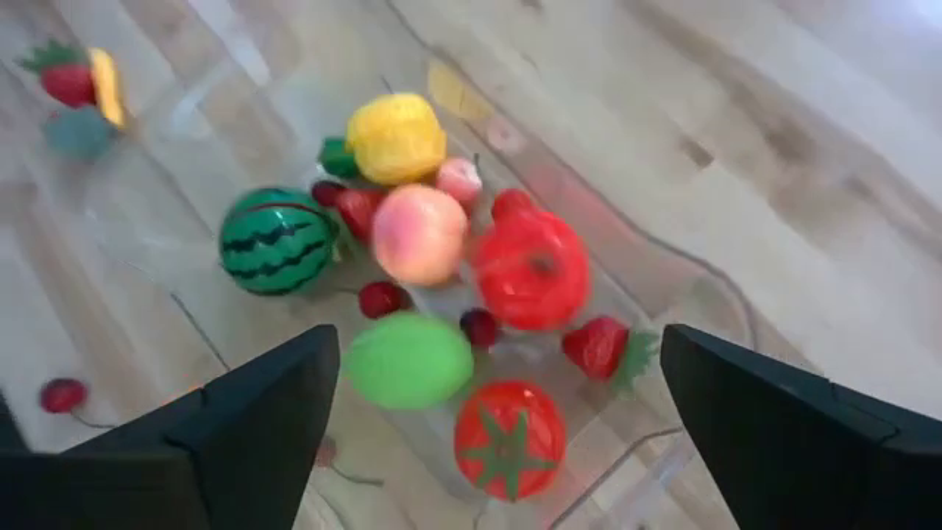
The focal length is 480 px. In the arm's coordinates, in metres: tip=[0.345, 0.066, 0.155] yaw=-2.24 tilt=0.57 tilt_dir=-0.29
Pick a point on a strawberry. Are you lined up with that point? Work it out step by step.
Strawberry: at (593, 343)
Spot straight below the gripper: (557, 346)
Offset right in the picture ≈ 0.019 m
Offset up in the picture ≈ 0.001 m
Picture right, in the arm's axes = (cos(yaw), sin(yaw)) = (cos(-2.24), sin(-2.24)) = (-0.620, -0.784)
Picture up, in the arm's axes = (-sin(yaw), cos(yaw)) = (0.784, -0.620)
Move = offset right × picture right + offset up × picture up = 0.019 × (-0.620, -0.784) + 0.001 × (0.784, -0.620) = (-0.011, -0.016) m
Target = tip + move = (0.345, 0.066) + (-0.011, -0.016) = (0.334, 0.050) m
Length of the move = √((-0.011)² + (-0.016)²) = 0.019 m
Lined up (within 0.02 m)? 0.019 < 0.02, so yes
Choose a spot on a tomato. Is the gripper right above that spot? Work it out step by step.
Tomato: at (508, 427)
Spot straight below the gripper: (557, 346)
Offset right in the picture ≈ -0.020 m
Offset up in the picture ≈ -0.036 m
Picture right, in the arm's axes = (cos(yaw), sin(yaw)) = (cos(-2.24), sin(-2.24)) = (-0.620, -0.784)
Picture up, in the arm's axes = (-sin(yaw), cos(yaw)) = (0.784, -0.620)
Move = offset right × picture right + offset up × picture up = -0.020 × (-0.620, -0.784) + (-0.036) × (0.784, -0.620) = (-0.016, 0.038) m
Target = tip + move = (0.345, 0.066) + (-0.016, 0.038) = (0.329, 0.104) m
Length of the move = √((-0.016)² + 0.038²) = 0.041 m
Lined up (within 0.02 m)? 0.041 ≥ 0.02, so no
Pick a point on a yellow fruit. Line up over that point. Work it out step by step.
Yellow fruit: at (398, 139)
Spot straight below the gripper: (557, 346)
Offset right in the picture ≈ -0.080 m
Offset up in the picture ≈ 0.110 m
Picture right, in the arm's axes = (cos(yaw), sin(yaw)) = (cos(-2.24), sin(-2.24)) = (-0.620, -0.784)
Picture up, in the arm's axes = (-sin(yaw), cos(yaw)) = (0.784, -0.620)
Move = offset right × picture right + offset up × picture up = -0.080 × (-0.620, -0.784) + 0.110 × (0.784, -0.620) = (0.136, -0.005) m
Target = tip + move = (0.345, 0.066) + (0.136, -0.005) = (0.481, 0.061) m
Length of the move = √(0.136² + (-0.005)²) = 0.136 m
Lined up to begin with (within 0.02 m)? 0.136 ≥ 0.02, so no
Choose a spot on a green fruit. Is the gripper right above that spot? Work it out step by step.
Green fruit: at (409, 358)
Spot straight below the gripper: (557, 346)
Offset right in the picture ≈ -0.068 m
Offset up in the picture ≈ -0.006 m
Picture right, in the arm's axes = (cos(yaw), sin(yaw)) = (cos(-2.24), sin(-2.24)) = (-0.620, -0.784)
Picture up, in the arm's axes = (-sin(yaw), cos(yaw)) = (0.784, -0.620)
Move = offset right × picture right + offset up × picture up = -0.068 × (-0.620, -0.784) + (-0.006) × (0.784, -0.620) = (0.037, 0.057) m
Target = tip + move = (0.345, 0.066) + (0.037, 0.057) = (0.382, 0.123) m
Length of the move = √(0.037² + 0.057²) = 0.068 m
Lined up (within 0.02 m)? 0.068 ≥ 0.02, so no
